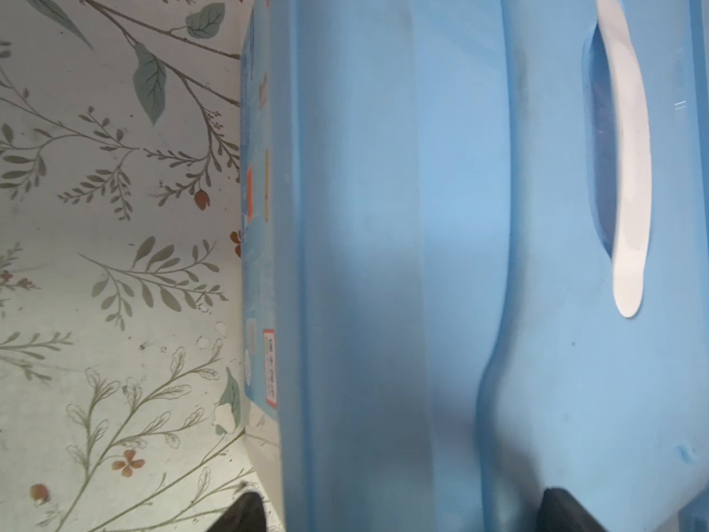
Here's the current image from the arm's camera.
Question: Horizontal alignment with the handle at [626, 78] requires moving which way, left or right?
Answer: right

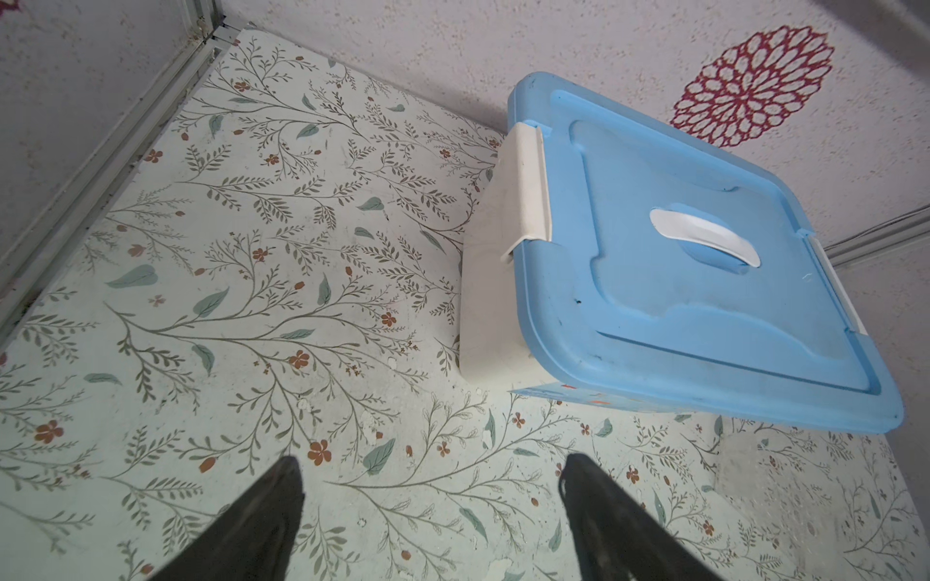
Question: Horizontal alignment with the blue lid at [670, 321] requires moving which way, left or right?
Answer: right

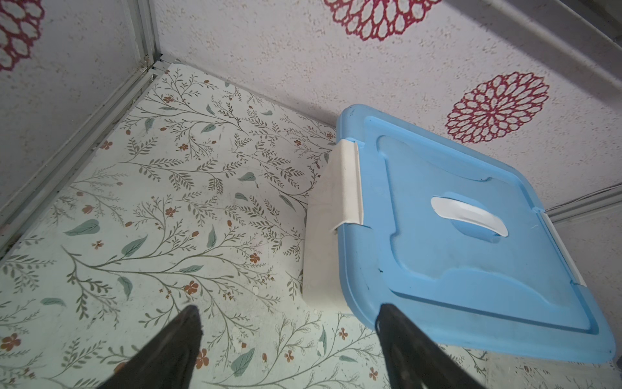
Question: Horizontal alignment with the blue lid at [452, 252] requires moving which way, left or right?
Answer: right

